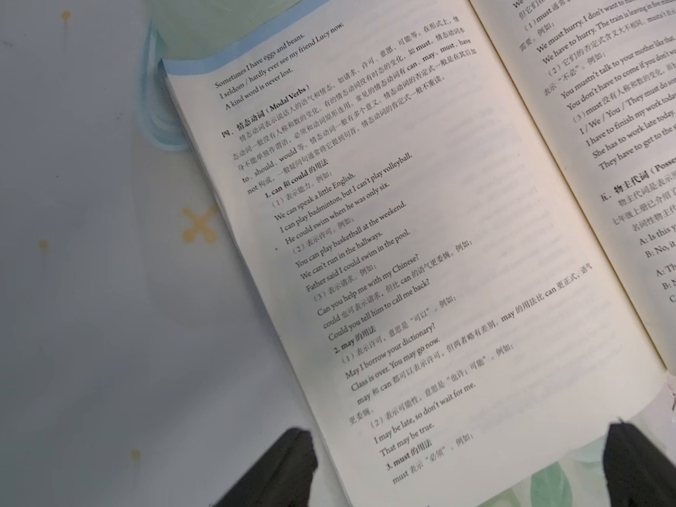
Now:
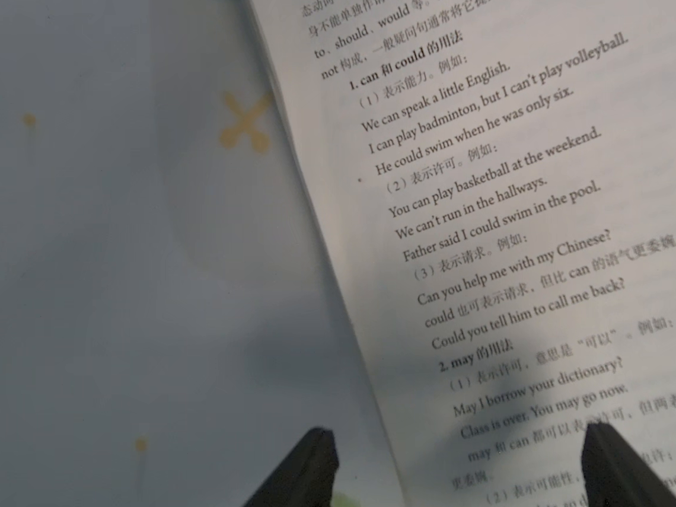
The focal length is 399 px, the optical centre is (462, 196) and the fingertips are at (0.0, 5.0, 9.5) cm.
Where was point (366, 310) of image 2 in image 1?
[287, 325]
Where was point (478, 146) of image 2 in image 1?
[343, 219]
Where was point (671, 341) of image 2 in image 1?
[456, 307]
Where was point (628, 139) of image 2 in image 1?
[419, 205]
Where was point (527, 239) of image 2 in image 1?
[376, 266]
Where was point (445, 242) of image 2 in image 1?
[330, 276]
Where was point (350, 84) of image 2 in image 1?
[265, 194]
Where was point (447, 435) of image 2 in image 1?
[343, 391]
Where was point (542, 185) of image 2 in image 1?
[380, 236]
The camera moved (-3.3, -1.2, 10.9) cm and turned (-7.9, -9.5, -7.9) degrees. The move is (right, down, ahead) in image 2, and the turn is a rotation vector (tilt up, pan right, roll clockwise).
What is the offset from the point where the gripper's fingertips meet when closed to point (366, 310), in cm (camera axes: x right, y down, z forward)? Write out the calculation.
In image 1: (287, 325)
Lens distortion: small, but non-square pixels can throw off triangulation
Depth by eye ≈ 13.0 cm
Right of the camera ≈ -3.1 cm
Down from the camera ≈ 3.5 cm
From the fingertips = (right, down, depth) − fingertips = (-3.1, 3.5, 13.0) − (0.0, 5.0, 9.5) = (-3.1, -1.5, 3.5) cm
Between the fingers? no
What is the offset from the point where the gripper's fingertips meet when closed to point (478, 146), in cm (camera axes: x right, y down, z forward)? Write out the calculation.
In image 1: (343, 219)
Lens distortion: small
Corrected for the turn = (343, 219) rotated by (7.9, 9.5, 7.9) degrees = (414, 152)
Parallax in x = 414 − 478 = -64 px
Pixels from centre = 414 − 462 = -48 px
Depth = (focal length × move right − pixels from centre × move ahead) / parallax = (399 × (-3.3) − (-48) × 10.9) / (-64) = (-1316.7 − (-523.2)) / (-64) = -793.5 / (-64) = 12.4 cm
Right of the camera = (x − centre x) × depth / focal length = (478 − 462) × 12.4 / 399 = 0.5 cm
Down from the camera = (y − centre y) × depth / focal length = (146 − 196) × 12.4 / 399 = -1.6 cm
From the fingertips = (right, down, depth) − fingertips = (0.5, -1.6, 12.4) − (0.0, 5.0, 9.5) = (0.5, -6.6, 2.9) cm
Between the fingers? no
